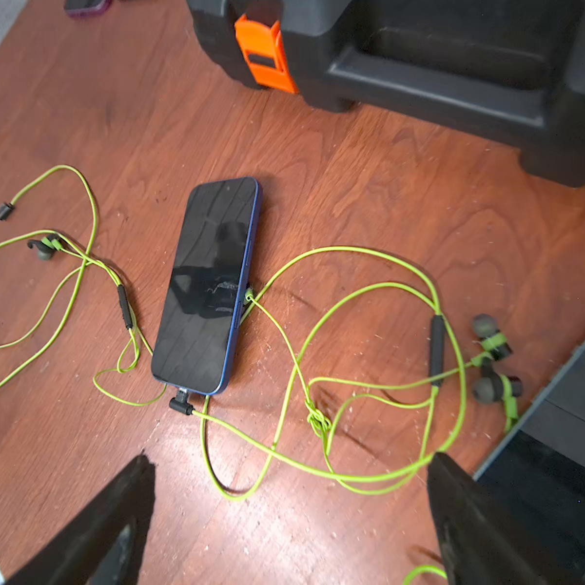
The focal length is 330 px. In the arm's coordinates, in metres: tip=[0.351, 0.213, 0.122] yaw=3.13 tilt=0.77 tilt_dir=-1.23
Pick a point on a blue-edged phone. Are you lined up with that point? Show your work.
Blue-edged phone: at (202, 315)
Going straight down, the gripper lands at: (350, 425)
Gap right in the image ≈ -0.098 m
Gap up in the image ≈ 0.063 m
Image right, in the arm's axes = (cos(yaw), sin(yaw)) = (cos(3.13), sin(3.13)) = (-1.000, 0.012)
Image up, in the arm's axes = (-sin(yaw), cos(yaw)) = (-0.012, -1.000)
Move = gap right × image right + gap up × image up = -0.098 × (-1.000, 0.012) + 0.063 × (-0.012, -1.000) = (0.097, -0.064) m
New position = tip + move = (0.351, 0.213) + (0.097, -0.064) = (0.448, 0.149) m
Distance to move = √(0.097² + (-0.064)²) = 0.116 m
Lined up (within 0.02 m)? 0.116 ≥ 0.02, so no
